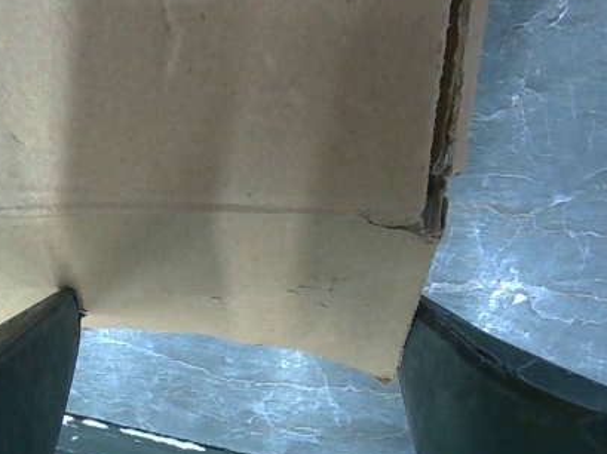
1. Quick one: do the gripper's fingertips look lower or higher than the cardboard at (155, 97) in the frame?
lower
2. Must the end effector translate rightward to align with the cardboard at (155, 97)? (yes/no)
no
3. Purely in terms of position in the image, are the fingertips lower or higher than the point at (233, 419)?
higher
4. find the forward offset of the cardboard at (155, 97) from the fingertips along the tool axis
8 mm
